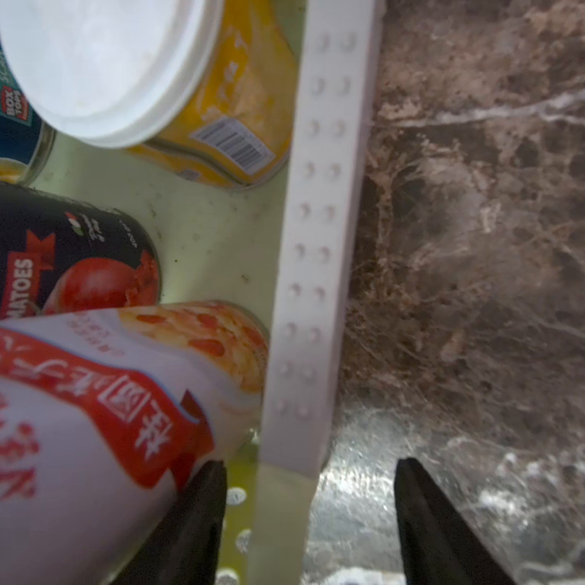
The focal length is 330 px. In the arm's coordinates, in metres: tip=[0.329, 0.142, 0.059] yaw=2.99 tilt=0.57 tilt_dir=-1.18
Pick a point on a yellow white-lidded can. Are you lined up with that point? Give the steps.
Yellow white-lidded can: at (169, 80)
Where the gripper would land: (344, 420)
Error right in the picture ≈ -0.025 m
Error up in the picture ≈ 0.096 m
Picture right, in the arm's axes = (cos(yaw), sin(yaw)) = (cos(2.99), sin(2.99)) = (-0.989, 0.151)
Picture up, in the arm's axes = (-sin(yaw), cos(yaw)) = (-0.151, -0.989)
Move = error right × picture right + error up × picture up = -0.025 × (-0.989, 0.151) + 0.096 × (-0.151, -0.989) = (0.010, -0.099) m
Target = tip + move = (0.329, 0.142) + (0.010, -0.099) = (0.339, 0.043) m
Length of the move = √(0.010² + (-0.099)²) = 0.100 m
Lined up (within 0.02 m)? 0.100 ≥ 0.02, so no
